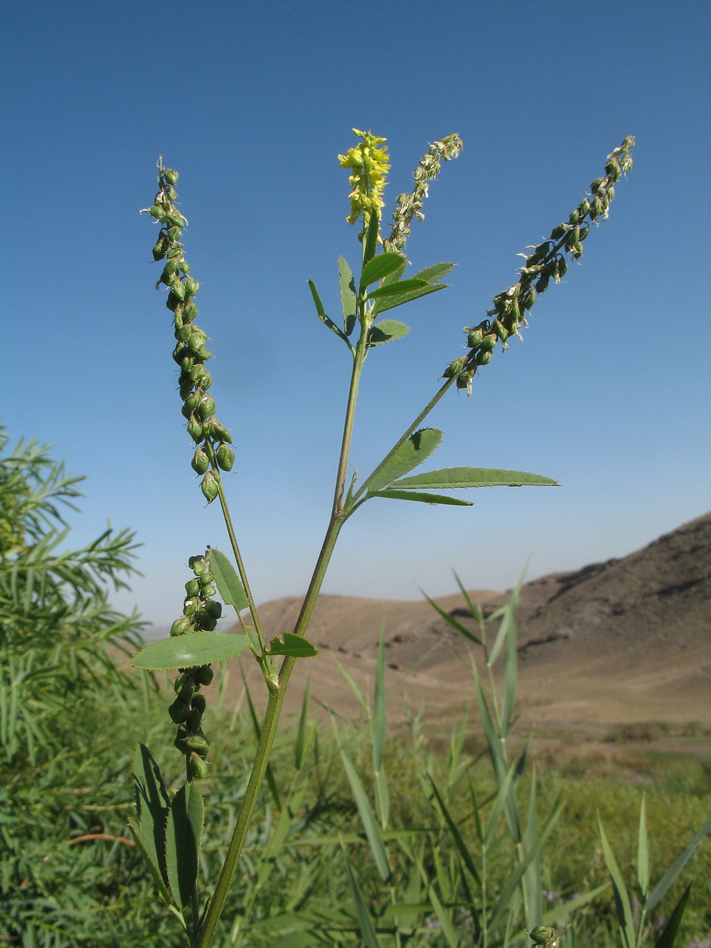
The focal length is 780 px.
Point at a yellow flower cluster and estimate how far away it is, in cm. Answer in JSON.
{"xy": [366, 176], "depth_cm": 13.5}
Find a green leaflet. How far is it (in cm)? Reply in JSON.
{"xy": [473, 478], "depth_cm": 12.1}
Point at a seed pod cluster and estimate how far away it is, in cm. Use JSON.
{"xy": [189, 341], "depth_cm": 10.7}
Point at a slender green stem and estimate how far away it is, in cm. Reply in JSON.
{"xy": [234, 543], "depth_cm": 10.9}
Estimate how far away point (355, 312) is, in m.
0.139
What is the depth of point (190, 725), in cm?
10.7
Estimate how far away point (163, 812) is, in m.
0.115
